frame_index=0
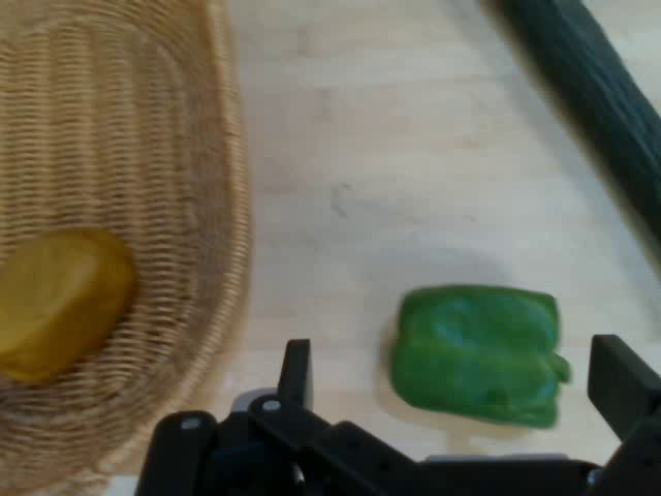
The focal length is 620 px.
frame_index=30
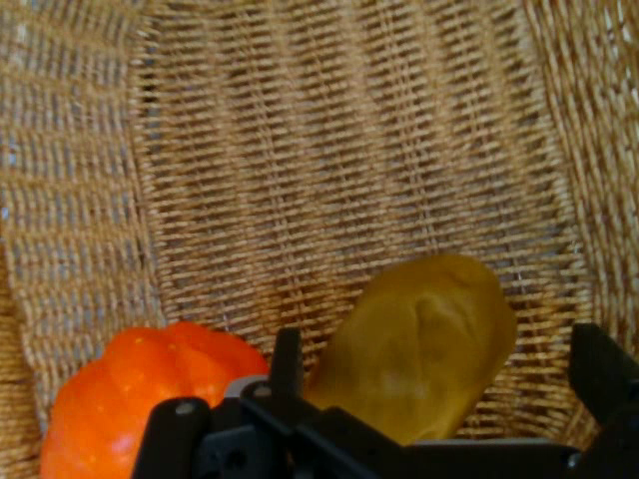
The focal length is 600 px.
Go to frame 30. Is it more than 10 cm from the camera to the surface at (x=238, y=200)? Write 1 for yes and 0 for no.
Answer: 1
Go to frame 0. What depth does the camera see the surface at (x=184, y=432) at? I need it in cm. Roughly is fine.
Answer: 12
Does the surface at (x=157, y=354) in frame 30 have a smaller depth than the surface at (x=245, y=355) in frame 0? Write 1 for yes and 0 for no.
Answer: 1
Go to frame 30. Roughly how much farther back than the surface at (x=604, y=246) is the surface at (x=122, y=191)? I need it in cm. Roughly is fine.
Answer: 5
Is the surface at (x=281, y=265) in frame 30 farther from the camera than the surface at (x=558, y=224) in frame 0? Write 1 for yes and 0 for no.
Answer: 0
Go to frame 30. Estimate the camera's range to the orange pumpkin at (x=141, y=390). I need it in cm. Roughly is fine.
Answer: 19
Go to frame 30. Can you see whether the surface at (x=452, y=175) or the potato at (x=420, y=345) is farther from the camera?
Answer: surface at (x=452, y=175)
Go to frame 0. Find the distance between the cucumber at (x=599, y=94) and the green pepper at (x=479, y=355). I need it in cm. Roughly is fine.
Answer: 17
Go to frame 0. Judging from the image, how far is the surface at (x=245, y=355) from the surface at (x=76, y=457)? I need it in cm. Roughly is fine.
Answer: 10
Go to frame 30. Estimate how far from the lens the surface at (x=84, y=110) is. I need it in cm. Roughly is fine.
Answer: 27
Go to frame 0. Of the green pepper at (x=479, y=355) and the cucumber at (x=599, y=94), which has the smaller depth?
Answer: green pepper
